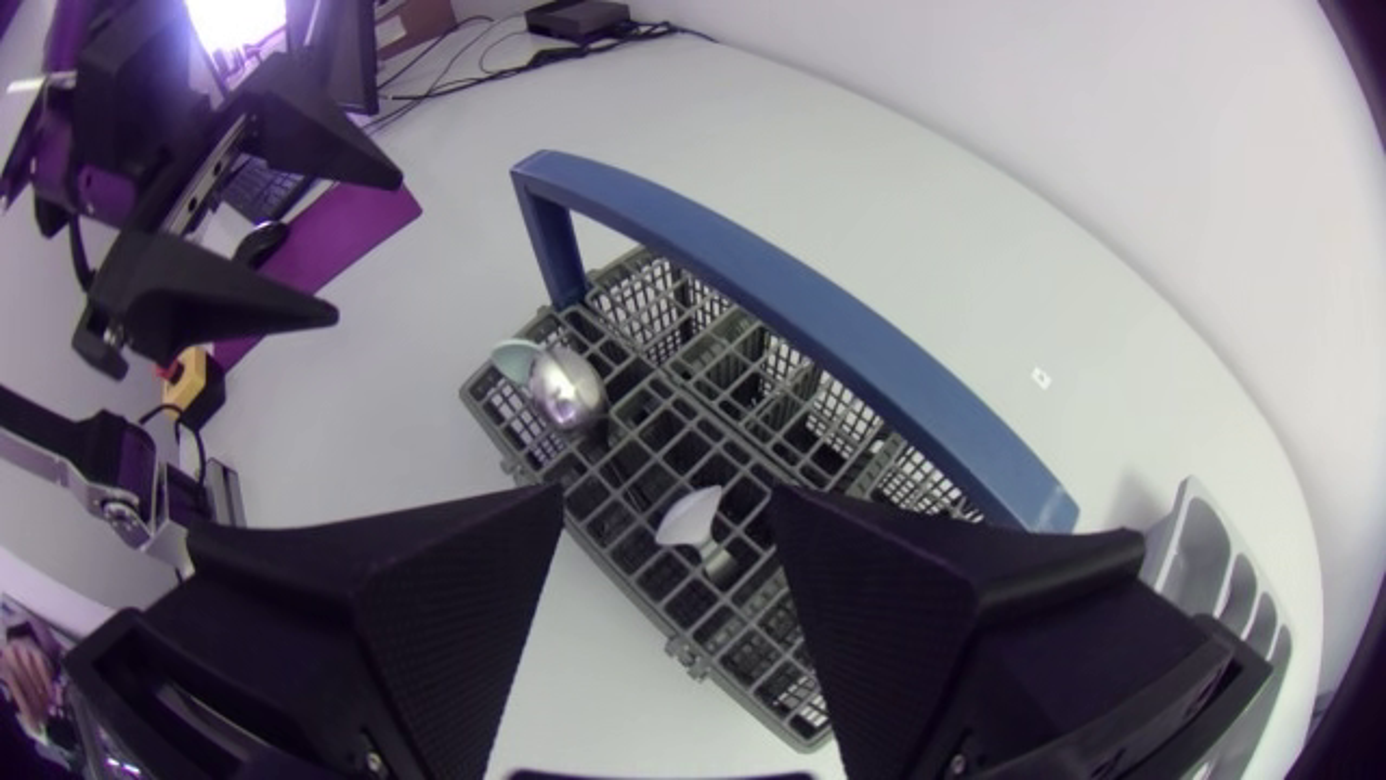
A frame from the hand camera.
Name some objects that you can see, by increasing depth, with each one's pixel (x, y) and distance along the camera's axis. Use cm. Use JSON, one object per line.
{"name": "gray dishwasher cutlery basket", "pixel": [720, 356], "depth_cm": 21.6}
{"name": "black computer mouse", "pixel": [265, 239], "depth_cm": 50.2}
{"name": "purple mat", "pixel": [347, 222], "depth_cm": 52.5}

